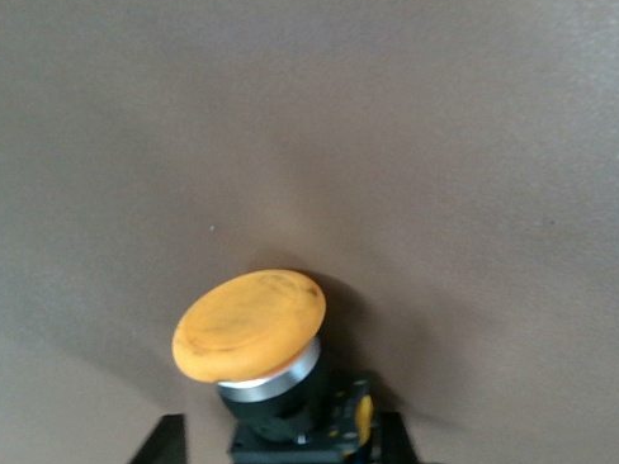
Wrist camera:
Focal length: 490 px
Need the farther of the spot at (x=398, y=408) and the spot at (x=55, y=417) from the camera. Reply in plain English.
Checking the spot at (x=398, y=408) against the spot at (x=55, y=417), the farther from the camera turns out to be the spot at (x=55, y=417).

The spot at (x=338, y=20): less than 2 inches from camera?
No.

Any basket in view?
No.

